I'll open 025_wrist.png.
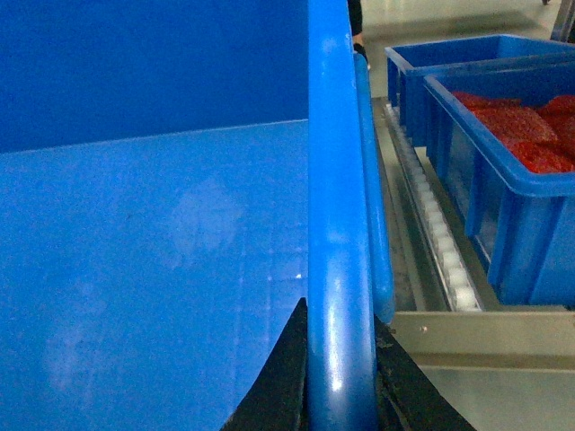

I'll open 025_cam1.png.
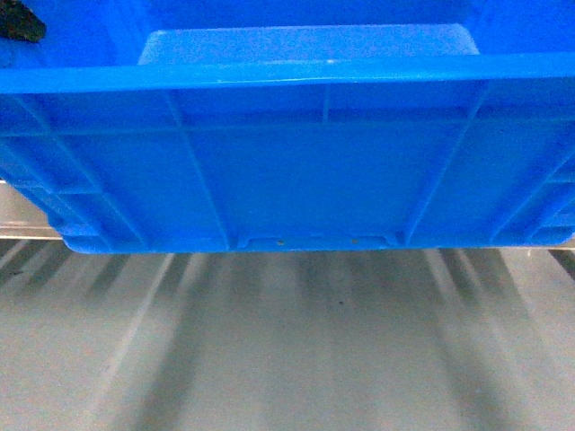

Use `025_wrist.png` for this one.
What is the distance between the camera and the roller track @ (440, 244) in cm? About 54.4cm
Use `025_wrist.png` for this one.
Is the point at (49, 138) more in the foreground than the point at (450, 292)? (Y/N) Y
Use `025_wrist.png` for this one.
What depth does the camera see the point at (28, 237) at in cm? About 30.0cm
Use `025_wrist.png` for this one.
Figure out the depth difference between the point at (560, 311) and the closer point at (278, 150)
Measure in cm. About 9.4cm
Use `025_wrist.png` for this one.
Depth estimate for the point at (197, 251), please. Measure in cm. About 27.0cm
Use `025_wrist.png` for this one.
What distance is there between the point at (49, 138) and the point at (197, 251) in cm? About 18.5cm
